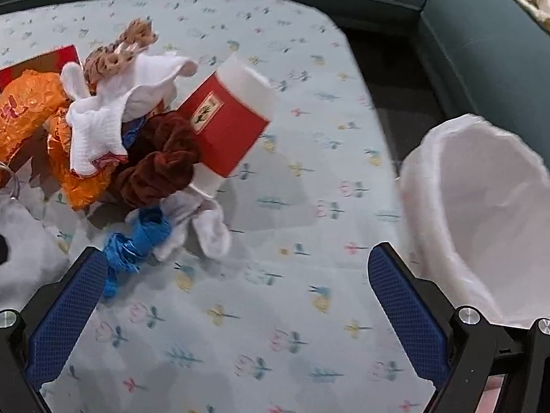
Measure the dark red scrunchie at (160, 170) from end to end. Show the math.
True span ≈ 6.7 cm
Endpoints: (134, 208), (187, 117)
Span in pixels = √((187 − 134)² + (208 − 117)²) = 105 px
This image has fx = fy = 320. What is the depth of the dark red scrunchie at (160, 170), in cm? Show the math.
Depth = focal length × true span / span in pixels = 320 × 6.7 / 105 = 20.4 cm
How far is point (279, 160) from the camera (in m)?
0.271
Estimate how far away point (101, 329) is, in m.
0.185
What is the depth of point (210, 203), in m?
0.230
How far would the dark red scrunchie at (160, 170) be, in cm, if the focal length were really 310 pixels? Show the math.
Depth = focal length × true span / span in pixels = 310 × 6.7 / 105 = 19.8 cm
